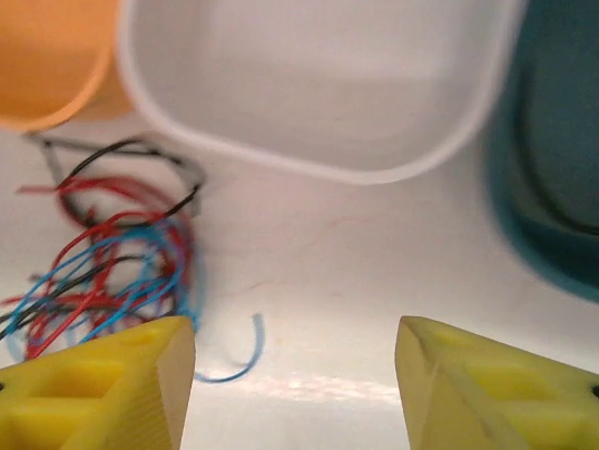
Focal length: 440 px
For the teal bin at <567, 144> versus the white bin at <330, 46> in the camera frame, the vertical direction is down.
As seen in the photo, from the teal bin at <567, 144> the gripper is off to the left.
In this photo, the way the teal bin at <567, 144> must go, left or right, to reach the white bin at <330, 46> is left.
